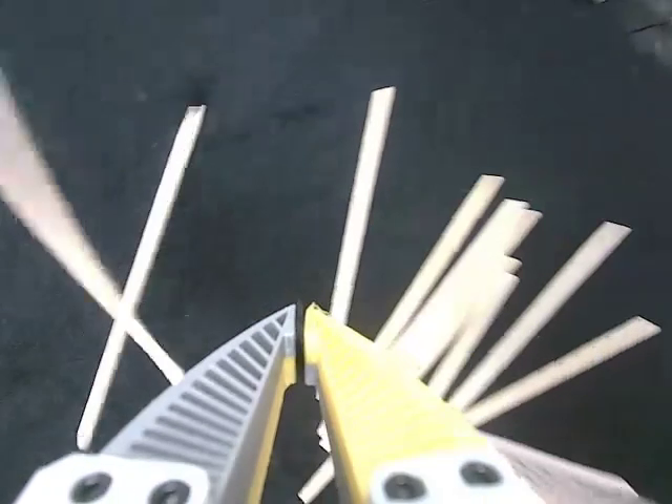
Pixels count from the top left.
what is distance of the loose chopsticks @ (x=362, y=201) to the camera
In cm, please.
Close to 29.3 centimeters.
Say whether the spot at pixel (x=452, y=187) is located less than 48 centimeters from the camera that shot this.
yes
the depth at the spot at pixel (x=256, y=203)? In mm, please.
I'd say 287 millimeters.
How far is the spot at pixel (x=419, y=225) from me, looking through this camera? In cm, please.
It's roughly 29.7 centimeters from the lens.
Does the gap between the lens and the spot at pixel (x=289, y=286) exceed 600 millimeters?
no
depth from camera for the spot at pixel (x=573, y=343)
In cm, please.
30.5 centimeters, roughly.
